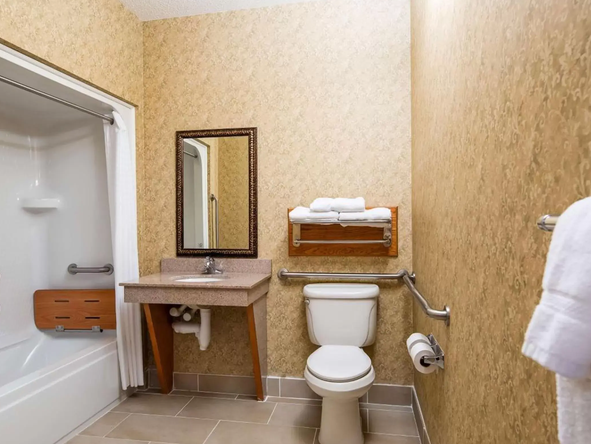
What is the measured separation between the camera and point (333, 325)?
2231 mm

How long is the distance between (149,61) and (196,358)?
217cm

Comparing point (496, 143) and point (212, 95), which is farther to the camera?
point (212, 95)

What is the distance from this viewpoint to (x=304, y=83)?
249 cm

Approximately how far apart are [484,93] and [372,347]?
1.83 meters

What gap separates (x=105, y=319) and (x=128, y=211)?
0.85 m

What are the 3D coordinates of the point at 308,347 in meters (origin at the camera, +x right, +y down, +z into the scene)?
(0.08, 0.85, 2.48)

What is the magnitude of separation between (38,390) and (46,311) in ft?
3.72

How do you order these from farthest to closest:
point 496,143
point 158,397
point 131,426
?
point 158,397, point 131,426, point 496,143

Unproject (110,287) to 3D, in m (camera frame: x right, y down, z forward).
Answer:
(-1.44, 0.51, 2.82)

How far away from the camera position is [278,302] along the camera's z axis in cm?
250

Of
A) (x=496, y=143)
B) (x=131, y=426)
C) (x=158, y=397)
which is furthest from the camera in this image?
(x=158, y=397)

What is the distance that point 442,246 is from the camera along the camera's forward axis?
1.55 metres

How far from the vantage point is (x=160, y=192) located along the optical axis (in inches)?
104

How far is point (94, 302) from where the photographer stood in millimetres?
2665

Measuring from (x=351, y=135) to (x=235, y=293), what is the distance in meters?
1.26

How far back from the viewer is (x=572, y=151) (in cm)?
61

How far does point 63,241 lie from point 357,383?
2.48 meters

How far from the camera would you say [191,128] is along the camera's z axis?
2610mm

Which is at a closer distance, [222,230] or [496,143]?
[496,143]

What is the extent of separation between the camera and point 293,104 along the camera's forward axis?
8.19 ft

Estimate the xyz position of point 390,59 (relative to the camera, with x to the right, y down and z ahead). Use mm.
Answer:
(610, -1045, 2401)

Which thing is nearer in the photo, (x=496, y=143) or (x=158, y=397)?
(x=496, y=143)
